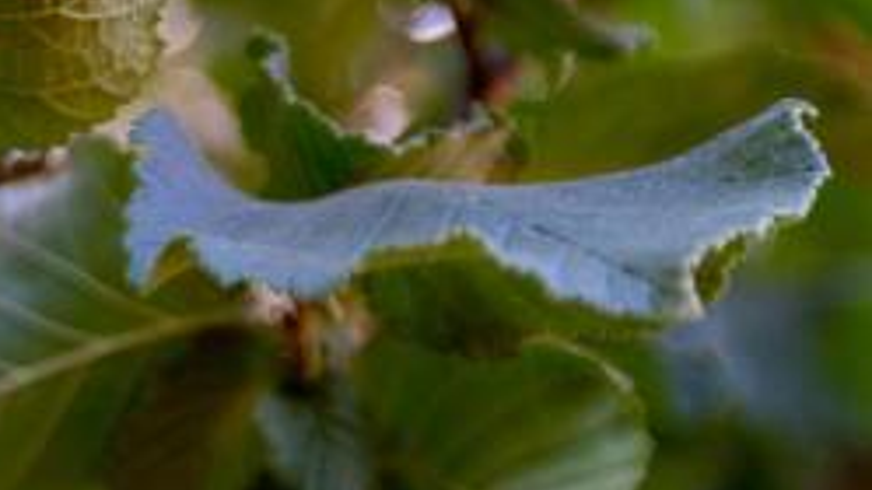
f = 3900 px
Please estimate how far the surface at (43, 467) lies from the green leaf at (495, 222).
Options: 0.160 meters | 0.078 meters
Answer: 0.160 meters
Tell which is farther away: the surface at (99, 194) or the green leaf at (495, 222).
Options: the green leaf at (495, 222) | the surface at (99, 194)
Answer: the surface at (99, 194)
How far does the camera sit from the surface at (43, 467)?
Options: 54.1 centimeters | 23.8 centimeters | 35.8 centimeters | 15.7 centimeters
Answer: 54.1 centimeters
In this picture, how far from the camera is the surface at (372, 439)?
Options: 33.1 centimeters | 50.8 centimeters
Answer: 50.8 centimeters
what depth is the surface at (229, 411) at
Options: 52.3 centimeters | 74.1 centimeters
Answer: 52.3 centimeters
